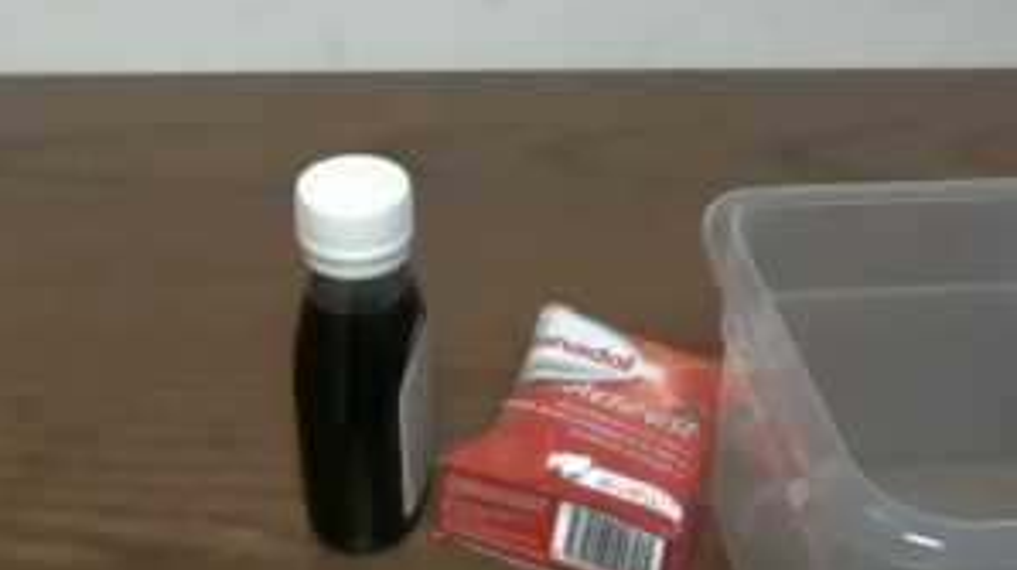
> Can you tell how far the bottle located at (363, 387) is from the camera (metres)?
The camera is 0.29 m from the bottle located at (363, 387).
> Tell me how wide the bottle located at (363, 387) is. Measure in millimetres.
Close to 36 mm.
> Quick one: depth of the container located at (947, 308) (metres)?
Roughly 0.32 m from the viewpoint.
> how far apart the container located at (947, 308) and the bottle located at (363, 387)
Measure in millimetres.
Roughly 168 mm.
